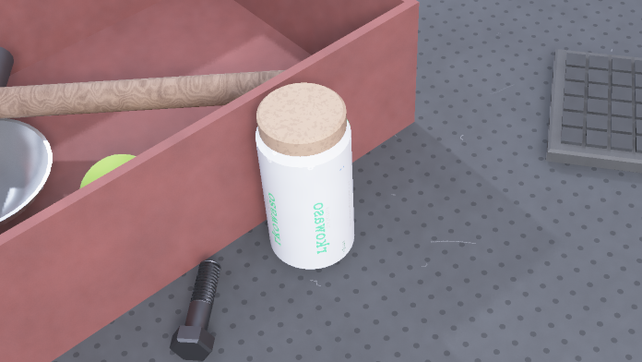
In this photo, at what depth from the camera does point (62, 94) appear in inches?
27.12

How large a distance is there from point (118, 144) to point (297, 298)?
21.9 cm

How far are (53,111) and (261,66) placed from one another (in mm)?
189

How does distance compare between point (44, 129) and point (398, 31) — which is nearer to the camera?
point (398, 31)

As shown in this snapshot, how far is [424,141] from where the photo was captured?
0.715 meters

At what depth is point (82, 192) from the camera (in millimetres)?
528

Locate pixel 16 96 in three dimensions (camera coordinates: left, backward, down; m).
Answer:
(0.240, -0.691, -0.066)

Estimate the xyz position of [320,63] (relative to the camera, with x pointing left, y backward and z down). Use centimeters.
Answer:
(0.0, -60.6, -8.2)

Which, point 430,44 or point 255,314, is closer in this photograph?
point 255,314

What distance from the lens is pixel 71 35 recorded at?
2.676ft

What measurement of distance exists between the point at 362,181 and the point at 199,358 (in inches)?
7.71

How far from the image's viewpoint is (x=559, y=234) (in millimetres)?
642

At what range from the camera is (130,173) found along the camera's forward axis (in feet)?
1.776

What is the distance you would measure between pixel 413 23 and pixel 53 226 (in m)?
0.302

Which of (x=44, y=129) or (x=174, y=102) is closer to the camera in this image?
(x=174, y=102)

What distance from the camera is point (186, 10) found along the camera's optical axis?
0.850m

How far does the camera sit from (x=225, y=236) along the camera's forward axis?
64.3cm
